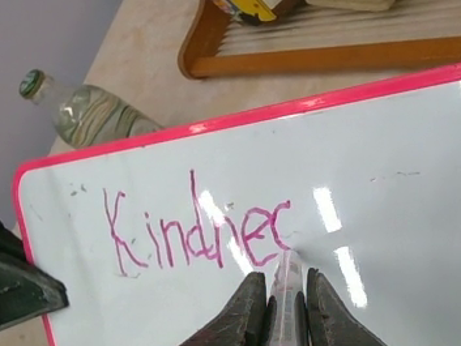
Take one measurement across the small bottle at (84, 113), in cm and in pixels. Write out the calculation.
Real size ≈ 5.9 cm
Opposite edges: (66, 142), (101, 89)
Size in the image = sqrt((101 - 66)^2 + (142 - 89)^2) = 64 px
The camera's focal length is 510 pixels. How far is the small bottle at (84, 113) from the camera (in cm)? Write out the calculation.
Distance = focal length * real size / size in the image = 510 * 5.9 / 64 = 47.0 cm
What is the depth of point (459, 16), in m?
0.415
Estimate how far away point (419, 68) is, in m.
0.415
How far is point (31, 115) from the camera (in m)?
0.769
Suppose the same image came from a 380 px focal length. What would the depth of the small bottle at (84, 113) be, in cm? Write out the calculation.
Distance = focal length * real size / size in the image = 380 * 5.9 / 64 = 35.0 cm
